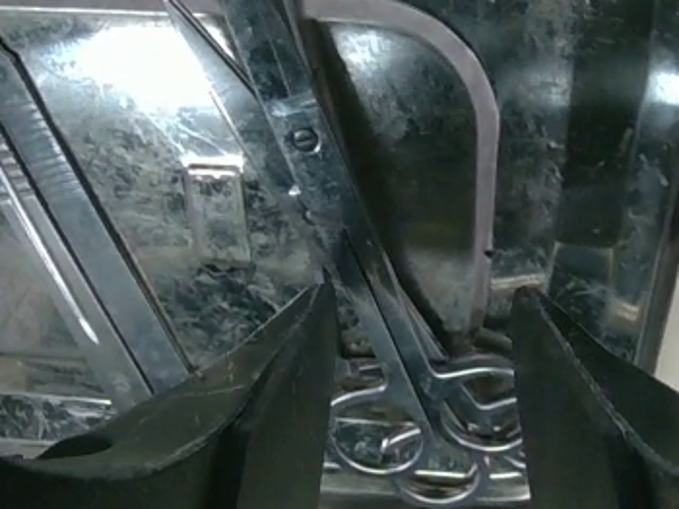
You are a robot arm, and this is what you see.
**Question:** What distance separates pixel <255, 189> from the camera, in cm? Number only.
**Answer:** 16.0

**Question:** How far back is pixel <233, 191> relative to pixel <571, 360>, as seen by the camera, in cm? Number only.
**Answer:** 6.3

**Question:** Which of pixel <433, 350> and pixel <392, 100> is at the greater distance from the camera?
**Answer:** pixel <433, 350>

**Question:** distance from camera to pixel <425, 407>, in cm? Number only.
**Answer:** 18.4

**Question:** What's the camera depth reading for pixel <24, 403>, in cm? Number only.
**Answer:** 20.7

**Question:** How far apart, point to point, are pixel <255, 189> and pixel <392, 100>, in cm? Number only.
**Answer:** 3.5

